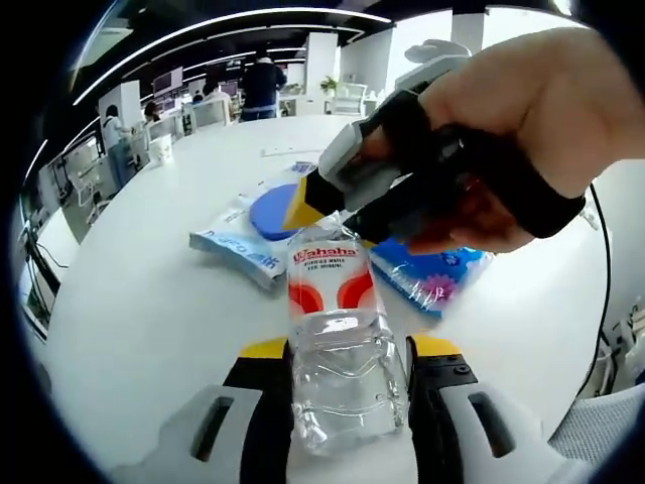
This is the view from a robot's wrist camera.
<question>How far is the crinkly white-and-blue wipes pack at pixel (242, 238) from where the picture was taken?</question>
<answer>The depth is 19.4 cm.</answer>
<question>What distance separates pixel (430, 129) from the camera?</question>
<answer>It's 8.1 cm away.</answer>
<question>What depth would a depth sensor at the camera report for pixel (415, 209)?</question>
<answer>About 12.4 cm.</answer>
<question>Could you estimate how far pixel (278, 232) is from the camera?</question>
<answer>I'd estimate 20.0 cm.</answer>
<question>How far off is pixel (310, 389) from whoever took this picture?</question>
<answer>Around 7.9 cm.</answer>
